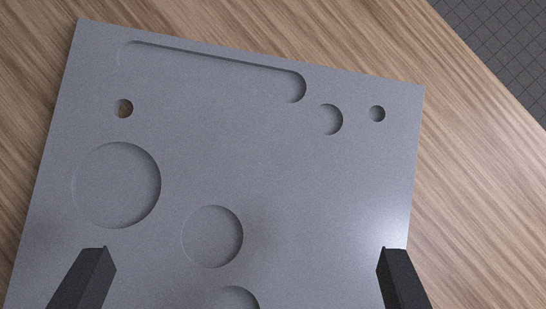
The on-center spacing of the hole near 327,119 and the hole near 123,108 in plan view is 11.2 cm.
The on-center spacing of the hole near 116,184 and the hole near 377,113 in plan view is 14.8 cm.
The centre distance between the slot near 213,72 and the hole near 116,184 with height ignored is 7.9 cm.
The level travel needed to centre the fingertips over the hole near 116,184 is 7.3 cm.
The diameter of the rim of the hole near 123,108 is 1.1 cm.
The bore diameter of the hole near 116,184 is 4.6 cm.
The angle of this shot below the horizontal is 81°.
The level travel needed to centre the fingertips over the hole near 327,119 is 8.0 cm.
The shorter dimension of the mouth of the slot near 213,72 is 1.9 cm.
